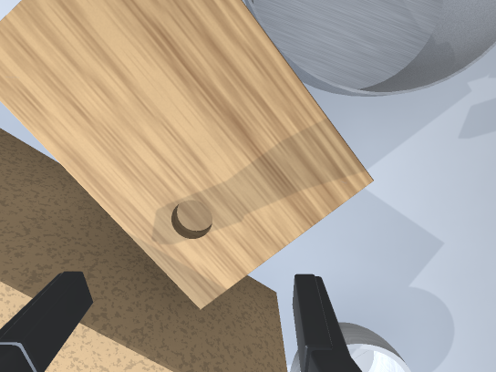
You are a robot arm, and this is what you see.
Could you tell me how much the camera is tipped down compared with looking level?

75 degrees

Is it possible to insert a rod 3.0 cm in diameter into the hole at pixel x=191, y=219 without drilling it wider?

no

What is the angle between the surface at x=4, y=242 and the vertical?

0 degrees

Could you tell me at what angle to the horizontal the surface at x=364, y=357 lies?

0 degrees

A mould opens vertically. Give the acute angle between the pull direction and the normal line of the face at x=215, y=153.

0 degrees

